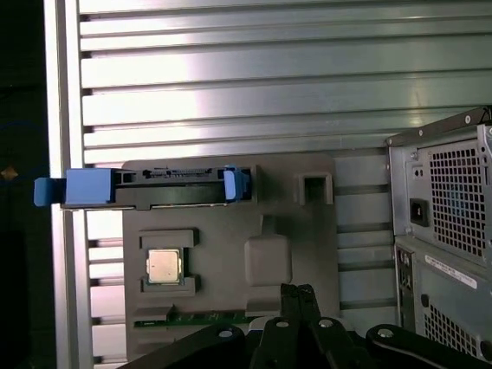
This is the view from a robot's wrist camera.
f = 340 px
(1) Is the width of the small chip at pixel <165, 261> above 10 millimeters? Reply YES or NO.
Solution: YES
